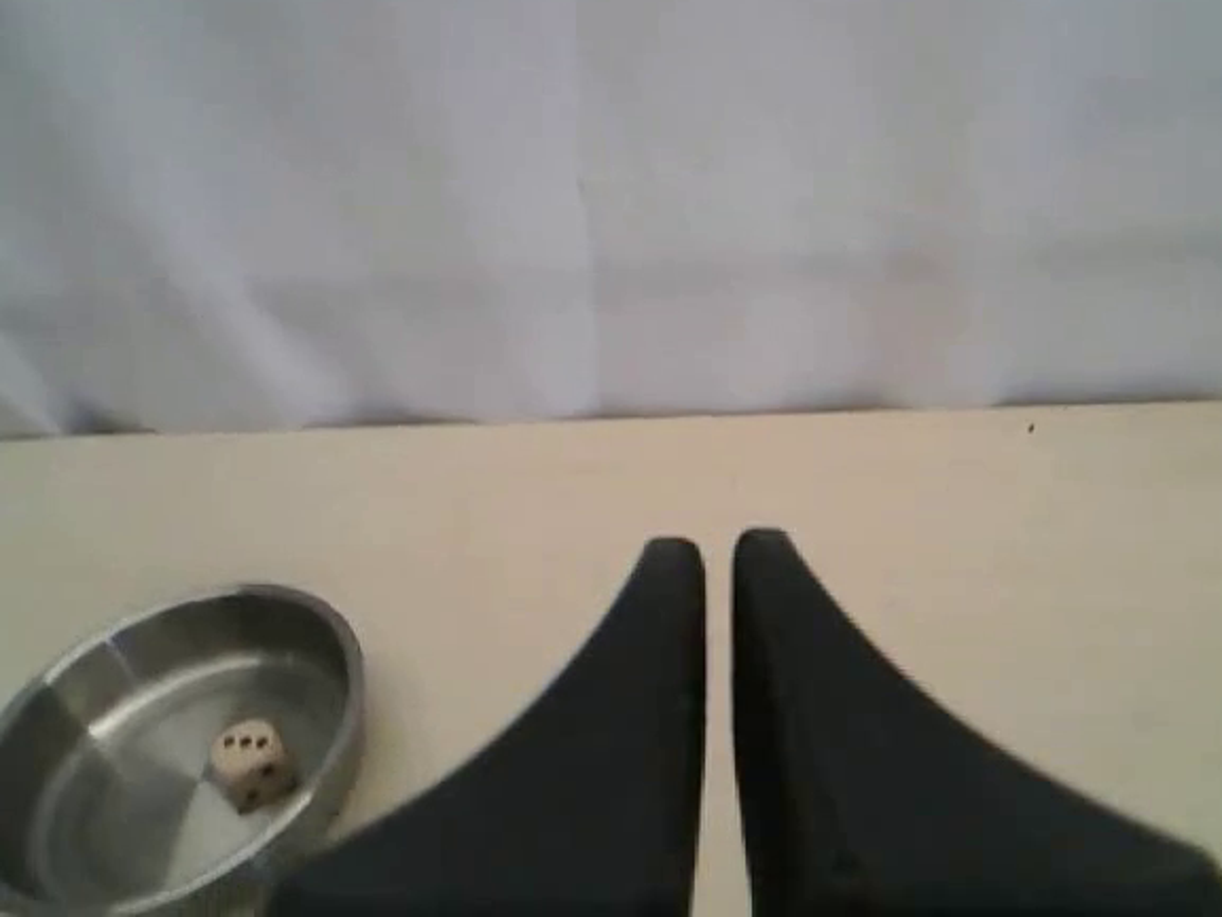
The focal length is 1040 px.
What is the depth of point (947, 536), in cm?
58.9
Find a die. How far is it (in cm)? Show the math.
Pixel: (248, 759)
Opposite edges: (224, 733), (274, 799)
Apparent size = √((274 − 224)² + (799 − 733)²) = 83 px
Actual size ≈ 3.9 cm
Depth = focal length × actual size / apparent size = 1040 × 3.9 / 83 = 48.9 cm
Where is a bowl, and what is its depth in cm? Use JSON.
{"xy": [320, 634], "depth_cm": 53.7}
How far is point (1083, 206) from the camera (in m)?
0.589
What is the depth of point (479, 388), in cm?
70.9
